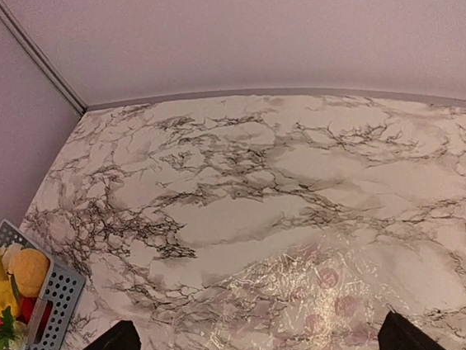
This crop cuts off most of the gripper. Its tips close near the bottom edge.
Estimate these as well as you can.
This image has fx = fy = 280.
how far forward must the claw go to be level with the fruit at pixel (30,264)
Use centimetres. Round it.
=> 18 centimetres
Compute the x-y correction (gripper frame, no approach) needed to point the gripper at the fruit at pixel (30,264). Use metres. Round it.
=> 0.33 metres left and 0.14 metres down
